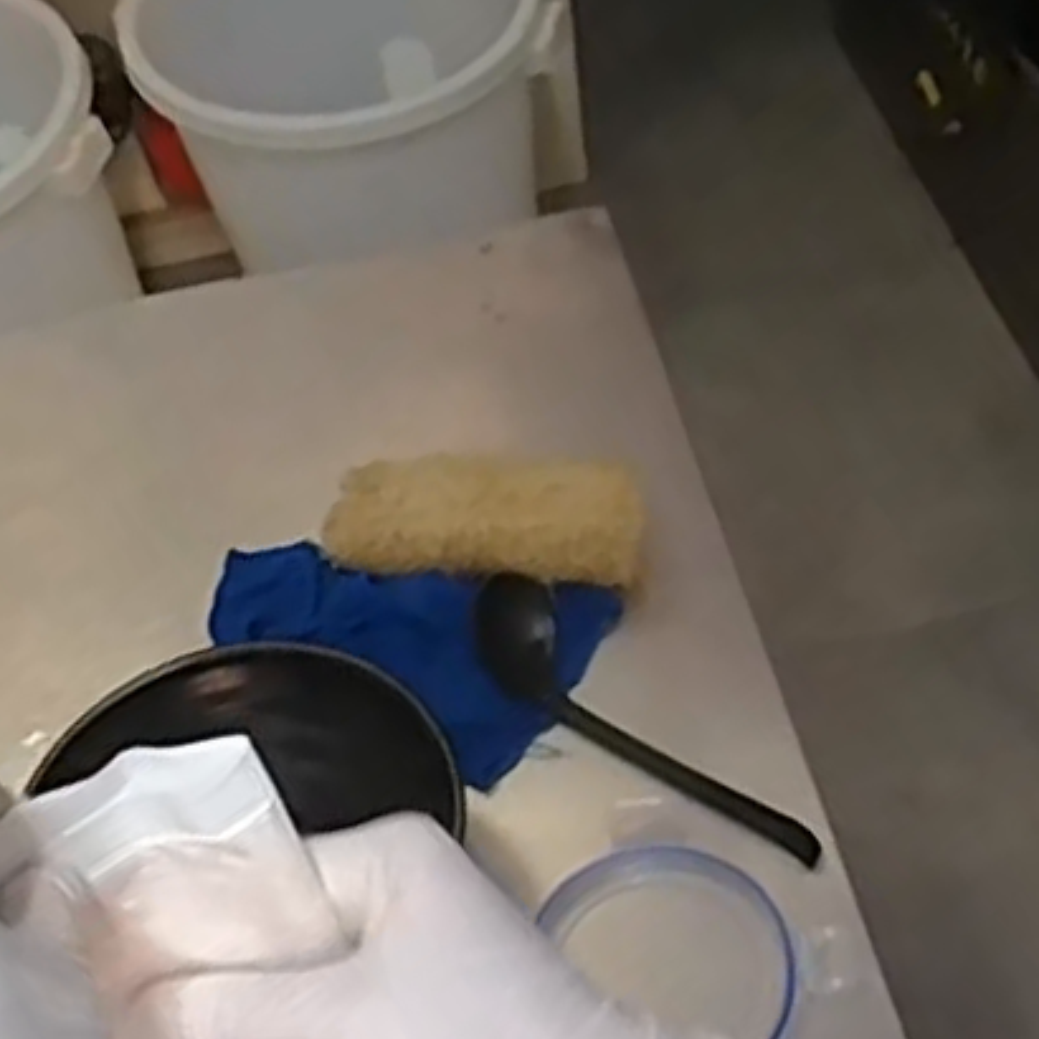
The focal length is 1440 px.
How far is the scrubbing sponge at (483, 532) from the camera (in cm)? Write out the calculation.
Edge pixels: (331, 506), (645, 528)
True size ≈ 16.2 cm
Size in the image = √((645 − 331)² + (528 − 506)²) = 315 px
Distance = focal length × true size ÷ size in the image = 1440 × 16.2 ÷ 315 = 74.1 cm
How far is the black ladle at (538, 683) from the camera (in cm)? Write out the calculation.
Edge pixels: (489, 577), (811, 871)
True size ≈ 20.7 cm
Size in the image = √((811 − 489)² + (871 − 577)²) = 436 px
Distance = focal length × true size ÷ size in the image = 1440 × 20.7 ÷ 436 = 68.4 cm
